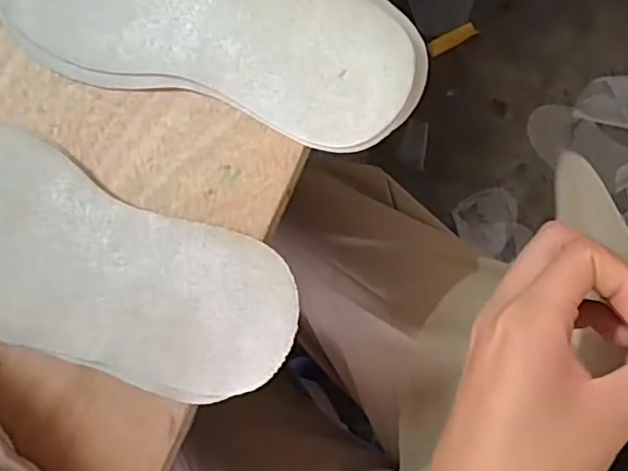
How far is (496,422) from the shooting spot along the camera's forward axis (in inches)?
8.43

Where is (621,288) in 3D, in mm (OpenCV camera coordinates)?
(118, 20, 219)

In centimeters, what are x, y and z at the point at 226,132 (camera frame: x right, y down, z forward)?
(-4.4, -5.4, 31.6)

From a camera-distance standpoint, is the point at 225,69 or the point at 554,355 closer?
the point at 554,355

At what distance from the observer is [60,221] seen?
0.32 m

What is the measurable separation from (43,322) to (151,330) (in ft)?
0.20

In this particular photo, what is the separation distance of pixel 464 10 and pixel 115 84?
0.77 meters

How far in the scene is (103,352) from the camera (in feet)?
1.03

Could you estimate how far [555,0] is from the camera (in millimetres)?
915

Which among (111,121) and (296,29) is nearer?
(296,29)

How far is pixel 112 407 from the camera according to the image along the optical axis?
0.31 metres

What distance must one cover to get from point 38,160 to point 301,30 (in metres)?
0.15

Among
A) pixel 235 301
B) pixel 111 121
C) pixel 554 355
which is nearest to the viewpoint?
pixel 554 355

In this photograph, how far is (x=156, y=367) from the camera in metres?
0.30

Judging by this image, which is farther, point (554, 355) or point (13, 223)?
point (13, 223)

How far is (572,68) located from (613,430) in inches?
33.12

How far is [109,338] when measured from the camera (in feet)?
1.03

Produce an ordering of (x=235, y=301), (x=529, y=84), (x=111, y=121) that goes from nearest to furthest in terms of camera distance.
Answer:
(x=235, y=301), (x=111, y=121), (x=529, y=84)

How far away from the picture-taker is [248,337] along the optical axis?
294mm

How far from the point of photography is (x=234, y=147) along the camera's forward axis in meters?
0.31

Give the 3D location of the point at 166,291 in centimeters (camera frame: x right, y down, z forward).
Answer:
(-7.1, 2.7, 30.7)

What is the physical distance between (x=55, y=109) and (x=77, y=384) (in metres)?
0.15

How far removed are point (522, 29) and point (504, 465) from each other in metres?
0.87
